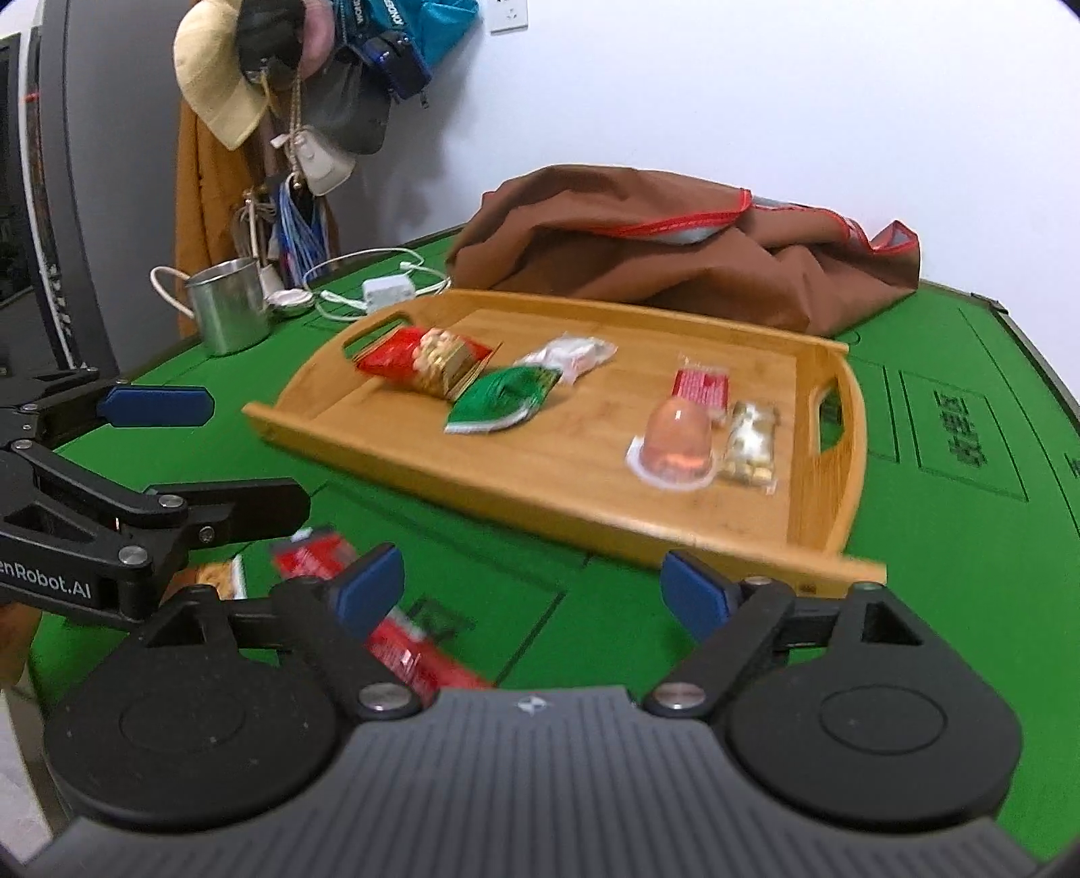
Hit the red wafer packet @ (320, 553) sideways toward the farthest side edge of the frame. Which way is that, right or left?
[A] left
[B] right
B
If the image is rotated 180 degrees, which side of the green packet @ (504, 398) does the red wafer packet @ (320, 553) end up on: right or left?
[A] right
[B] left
A
